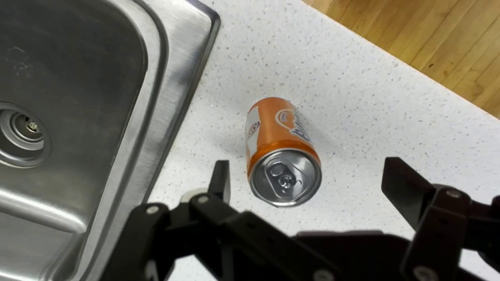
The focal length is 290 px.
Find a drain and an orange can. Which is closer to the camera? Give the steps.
Drain: pixel (25, 139), depth: about 47.7 cm
Orange can: pixel (283, 164), depth: about 20.4 cm
Comparison: 20.4 < 47.7
Closer to the camera: orange can
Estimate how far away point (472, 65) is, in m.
1.106
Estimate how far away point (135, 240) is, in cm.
8.9
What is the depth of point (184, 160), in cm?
32.1
